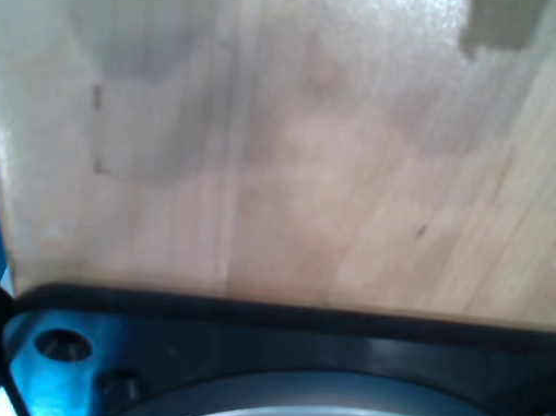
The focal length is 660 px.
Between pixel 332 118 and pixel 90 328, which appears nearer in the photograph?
pixel 332 118

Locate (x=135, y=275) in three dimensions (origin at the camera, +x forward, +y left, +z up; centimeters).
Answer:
(13.3, 2.9, -1.4)

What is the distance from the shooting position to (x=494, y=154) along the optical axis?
113 mm

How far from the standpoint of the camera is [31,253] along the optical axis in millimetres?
129

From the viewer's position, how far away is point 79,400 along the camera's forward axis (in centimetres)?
15.4

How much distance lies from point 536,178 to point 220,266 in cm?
6.0

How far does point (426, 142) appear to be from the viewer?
11.1 centimetres

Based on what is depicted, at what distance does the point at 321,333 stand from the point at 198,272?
29 millimetres

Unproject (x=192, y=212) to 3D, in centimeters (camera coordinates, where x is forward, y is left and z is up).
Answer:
(12.1, 1.6, -0.1)

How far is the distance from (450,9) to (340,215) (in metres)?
0.04

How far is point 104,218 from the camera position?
0.401 ft

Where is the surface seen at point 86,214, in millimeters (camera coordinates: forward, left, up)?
(122, 35, -1)

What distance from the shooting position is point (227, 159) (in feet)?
0.37

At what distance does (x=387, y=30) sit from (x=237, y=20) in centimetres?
2.2

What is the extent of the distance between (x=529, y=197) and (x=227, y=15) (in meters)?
0.06

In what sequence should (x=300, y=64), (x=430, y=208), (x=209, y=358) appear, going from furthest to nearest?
1. (x=209, y=358)
2. (x=430, y=208)
3. (x=300, y=64)

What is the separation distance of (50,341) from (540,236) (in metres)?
0.10

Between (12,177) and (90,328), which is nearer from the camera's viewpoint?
(12,177)

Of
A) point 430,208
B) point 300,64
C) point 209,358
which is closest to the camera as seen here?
point 300,64

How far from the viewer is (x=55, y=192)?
118mm

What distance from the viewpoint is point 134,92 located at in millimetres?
104

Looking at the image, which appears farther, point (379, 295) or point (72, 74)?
point (379, 295)

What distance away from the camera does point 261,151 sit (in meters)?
0.11
